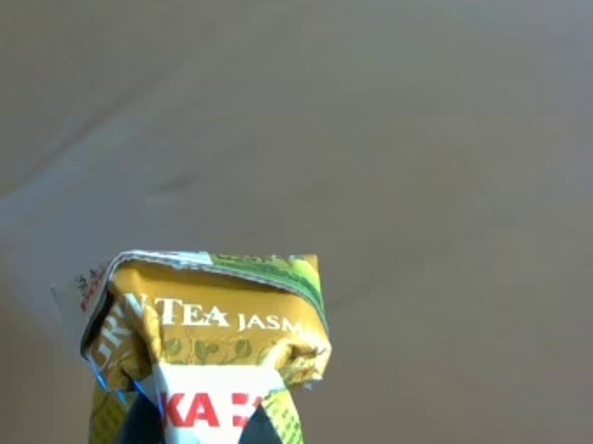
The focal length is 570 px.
Operator: Estimate how far from the lens point (x=583, y=404) is. Round it. Don't use digits.
Robot: Fourteen inches
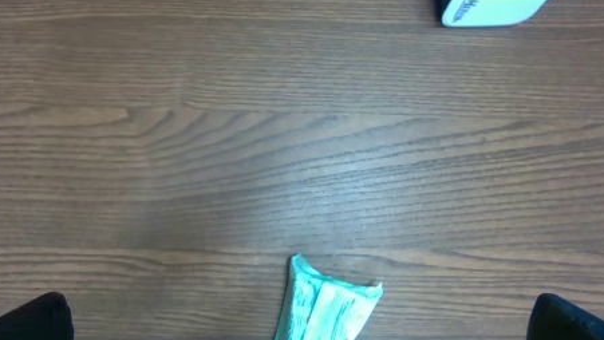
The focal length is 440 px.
Operator: Estimate how far from the lens point (x=556, y=103) is. Round it. Don't use digits.
Robot: Sixteen inches
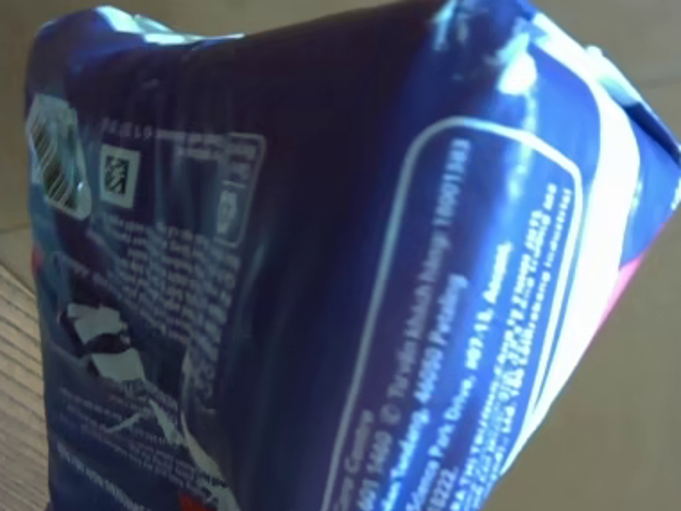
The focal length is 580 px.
Operator: Estimate how far from the lens point (x=215, y=22) is. Round it. Don't use digits.
Robot: Nine inches
